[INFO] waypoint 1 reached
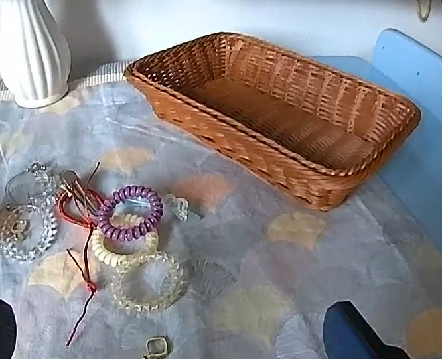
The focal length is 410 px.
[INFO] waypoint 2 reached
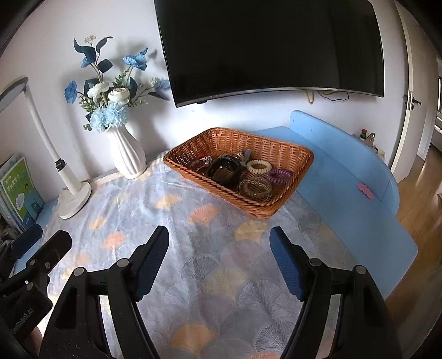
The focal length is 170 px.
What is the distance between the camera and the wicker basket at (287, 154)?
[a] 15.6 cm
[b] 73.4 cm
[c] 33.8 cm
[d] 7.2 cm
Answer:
[c] 33.8 cm
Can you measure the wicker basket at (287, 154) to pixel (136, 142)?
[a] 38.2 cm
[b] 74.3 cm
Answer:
[a] 38.2 cm
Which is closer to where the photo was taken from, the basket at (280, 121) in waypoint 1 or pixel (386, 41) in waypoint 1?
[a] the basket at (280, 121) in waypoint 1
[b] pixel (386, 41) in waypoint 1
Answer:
[a] the basket at (280, 121) in waypoint 1
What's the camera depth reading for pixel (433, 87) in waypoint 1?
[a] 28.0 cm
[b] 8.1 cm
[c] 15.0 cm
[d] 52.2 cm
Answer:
[d] 52.2 cm
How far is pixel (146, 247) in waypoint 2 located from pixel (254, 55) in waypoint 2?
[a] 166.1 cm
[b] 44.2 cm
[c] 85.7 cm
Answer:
[b] 44.2 cm
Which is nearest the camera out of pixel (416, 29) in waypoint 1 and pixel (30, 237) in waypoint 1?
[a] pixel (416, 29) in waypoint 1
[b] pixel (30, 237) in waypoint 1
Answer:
[b] pixel (30, 237) in waypoint 1
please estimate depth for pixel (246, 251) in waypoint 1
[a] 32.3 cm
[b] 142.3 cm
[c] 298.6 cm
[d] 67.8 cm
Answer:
[a] 32.3 cm
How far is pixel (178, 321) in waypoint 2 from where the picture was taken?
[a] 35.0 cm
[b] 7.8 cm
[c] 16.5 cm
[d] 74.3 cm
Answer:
[c] 16.5 cm
